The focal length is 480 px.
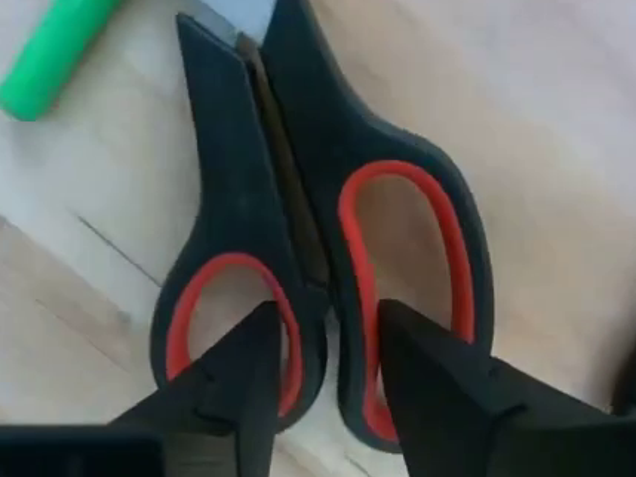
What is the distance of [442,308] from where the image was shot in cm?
11.1

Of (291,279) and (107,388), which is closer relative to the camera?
(291,279)

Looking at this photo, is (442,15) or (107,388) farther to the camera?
(107,388)

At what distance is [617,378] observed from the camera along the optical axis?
11.4 centimetres

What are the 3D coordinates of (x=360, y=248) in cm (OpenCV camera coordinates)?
(0.8, 0.2, 9.8)

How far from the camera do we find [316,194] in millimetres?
96

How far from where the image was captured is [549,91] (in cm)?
10.1

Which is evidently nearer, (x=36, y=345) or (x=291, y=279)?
(x=291, y=279)

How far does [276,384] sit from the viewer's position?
0.092 meters

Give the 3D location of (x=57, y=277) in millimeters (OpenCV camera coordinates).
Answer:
(-63, 10, 114)

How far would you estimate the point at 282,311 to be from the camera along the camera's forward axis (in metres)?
0.100

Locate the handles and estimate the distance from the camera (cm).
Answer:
[350, 261], 9.7 cm

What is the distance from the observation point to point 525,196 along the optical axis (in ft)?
0.347

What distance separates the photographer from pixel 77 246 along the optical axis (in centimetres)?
11.2

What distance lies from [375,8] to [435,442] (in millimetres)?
82
